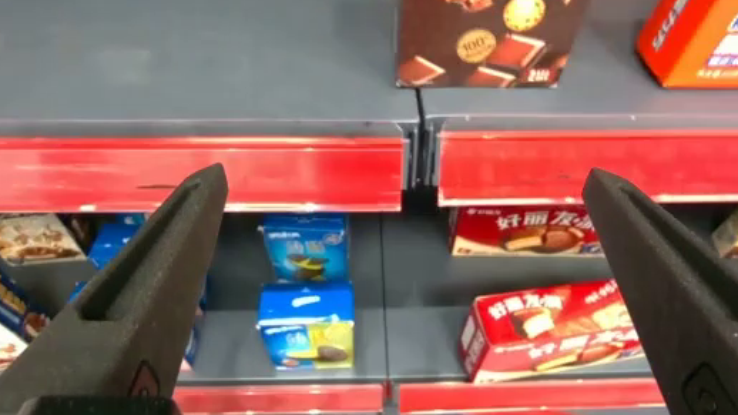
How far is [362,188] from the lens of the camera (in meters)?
0.240

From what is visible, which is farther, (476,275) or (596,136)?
(476,275)

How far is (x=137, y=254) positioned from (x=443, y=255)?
1.857ft

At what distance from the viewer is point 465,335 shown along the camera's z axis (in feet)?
1.761

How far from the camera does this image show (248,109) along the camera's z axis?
23.3cm

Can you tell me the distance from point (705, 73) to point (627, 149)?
2.34 inches

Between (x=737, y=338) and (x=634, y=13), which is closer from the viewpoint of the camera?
(x=737, y=338)

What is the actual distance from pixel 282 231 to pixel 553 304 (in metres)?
0.297

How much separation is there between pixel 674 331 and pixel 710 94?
0.213 m

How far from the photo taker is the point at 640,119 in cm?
22.9

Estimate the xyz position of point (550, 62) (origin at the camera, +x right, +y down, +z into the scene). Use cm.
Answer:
(9.1, -7.3, 23.1)

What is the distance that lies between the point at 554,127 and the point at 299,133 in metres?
0.127

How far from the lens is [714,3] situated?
207 mm

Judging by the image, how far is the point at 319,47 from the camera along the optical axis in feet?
0.873

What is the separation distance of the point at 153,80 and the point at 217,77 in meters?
0.033

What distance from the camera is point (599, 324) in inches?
18.63

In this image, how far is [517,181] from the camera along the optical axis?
0.239m

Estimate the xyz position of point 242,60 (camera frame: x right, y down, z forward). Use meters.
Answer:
(-0.070, -0.081, 0.258)

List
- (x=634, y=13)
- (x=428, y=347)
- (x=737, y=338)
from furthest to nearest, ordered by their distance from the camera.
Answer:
(x=428, y=347)
(x=634, y=13)
(x=737, y=338)

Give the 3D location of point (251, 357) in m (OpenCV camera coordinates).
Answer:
(-0.134, 0.171, 0.538)

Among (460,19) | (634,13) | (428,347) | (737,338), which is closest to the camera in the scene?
(737,338)

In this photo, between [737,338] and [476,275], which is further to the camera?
[476,275]

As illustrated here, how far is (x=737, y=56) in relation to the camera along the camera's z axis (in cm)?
22.7
